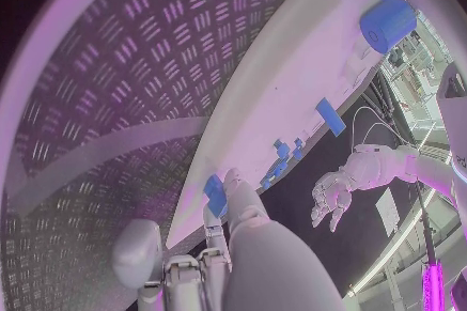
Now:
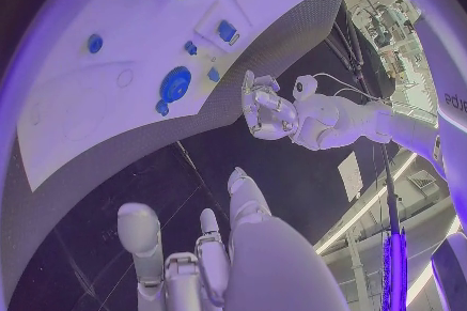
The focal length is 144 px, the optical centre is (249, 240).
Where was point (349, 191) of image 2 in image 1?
[388, 226]
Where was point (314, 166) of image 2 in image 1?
[355, 207]
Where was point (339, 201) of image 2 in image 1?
[378, 237]
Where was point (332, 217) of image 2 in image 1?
[373, 254]
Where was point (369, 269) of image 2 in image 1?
[408, 302]
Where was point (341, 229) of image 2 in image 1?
[379, 262]
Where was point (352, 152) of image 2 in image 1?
[387, 188]
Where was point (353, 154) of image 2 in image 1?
[388, 190]
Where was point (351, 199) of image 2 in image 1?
[389, 233]
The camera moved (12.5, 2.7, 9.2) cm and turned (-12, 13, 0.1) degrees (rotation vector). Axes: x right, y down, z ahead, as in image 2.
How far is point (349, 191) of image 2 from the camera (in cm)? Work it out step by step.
In image 1: (388, 226)
Lens distortion: too large to triangulate
Depth ~ 106.2 cm
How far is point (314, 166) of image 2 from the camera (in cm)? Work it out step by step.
In image 1: (355, 207)
Lens distortion: too large to triangulate
Depth ~ 100.4 cm
